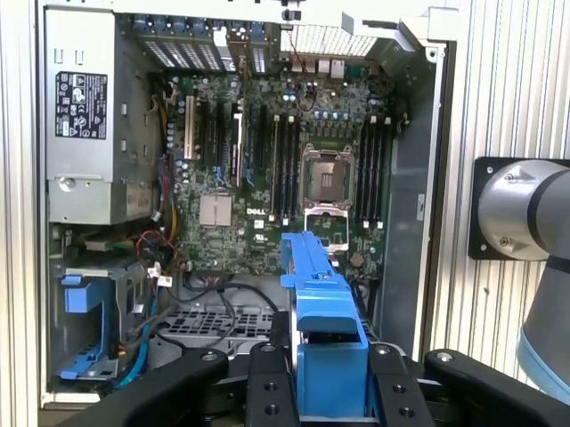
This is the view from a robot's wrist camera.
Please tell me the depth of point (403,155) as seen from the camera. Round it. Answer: 48 cm.
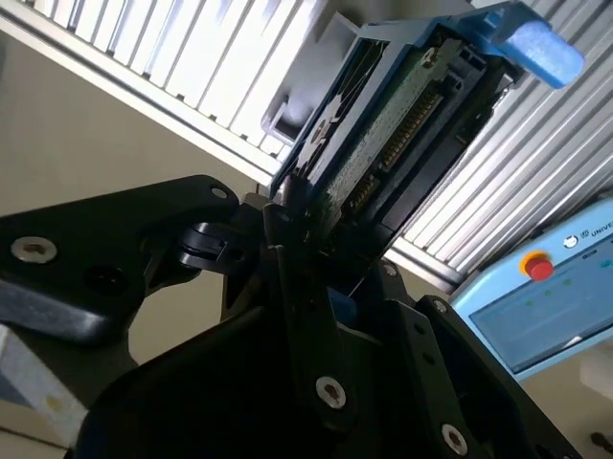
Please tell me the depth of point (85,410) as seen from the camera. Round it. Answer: 6 cm.
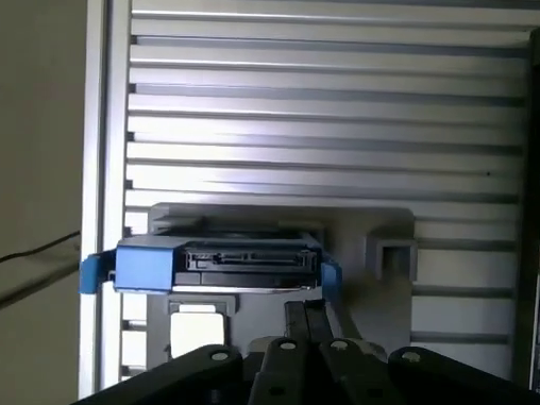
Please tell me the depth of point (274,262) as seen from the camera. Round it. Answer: 20 cm.
